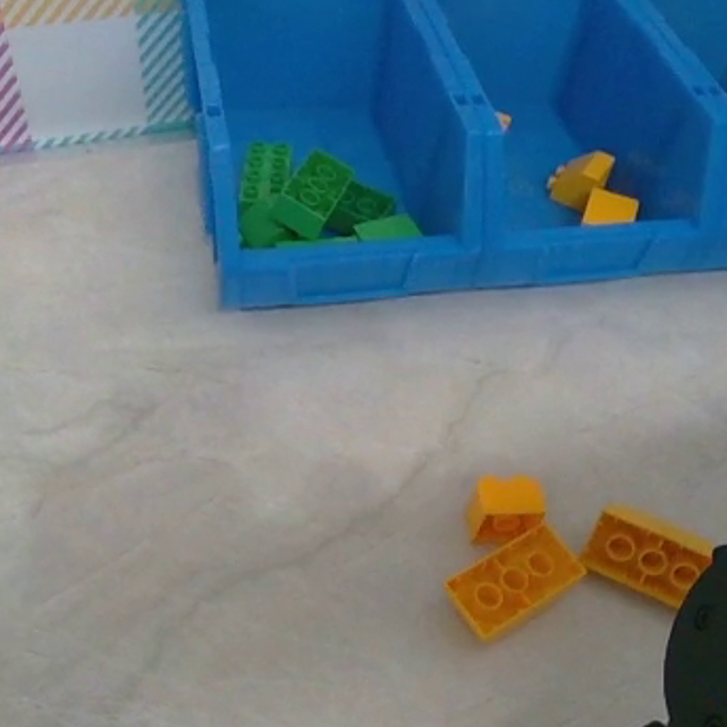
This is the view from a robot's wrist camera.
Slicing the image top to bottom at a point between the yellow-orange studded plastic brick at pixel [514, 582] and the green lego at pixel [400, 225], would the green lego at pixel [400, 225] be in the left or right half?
left
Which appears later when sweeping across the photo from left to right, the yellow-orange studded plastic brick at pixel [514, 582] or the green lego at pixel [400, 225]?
the yellow-orange studded plastic brick
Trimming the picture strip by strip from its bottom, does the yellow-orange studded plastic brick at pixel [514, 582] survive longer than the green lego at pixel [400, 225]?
no
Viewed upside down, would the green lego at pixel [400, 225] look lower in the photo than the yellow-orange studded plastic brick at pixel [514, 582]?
yes
